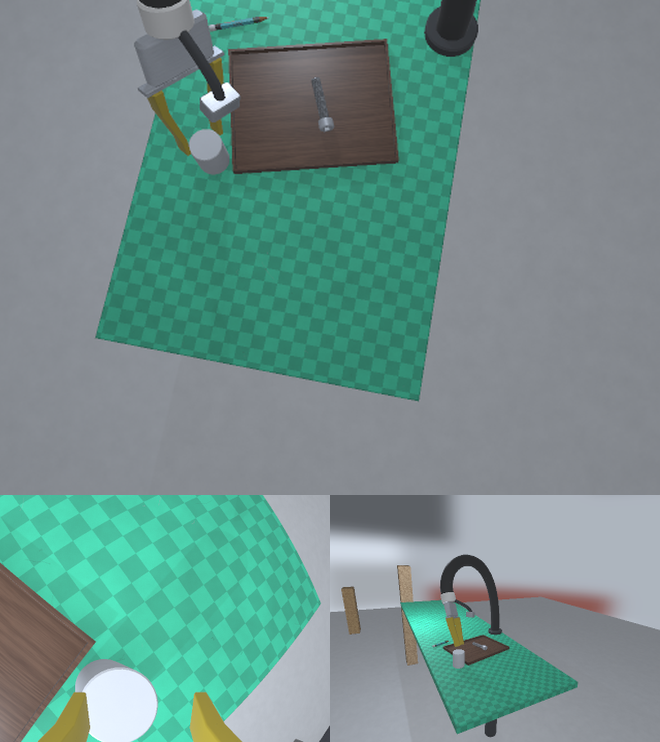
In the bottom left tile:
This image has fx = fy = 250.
The cylinder, relative to the gripper: left side or right side?
=> Left
how much further forward from fingertips to the cylinder
=> 1.1 inches
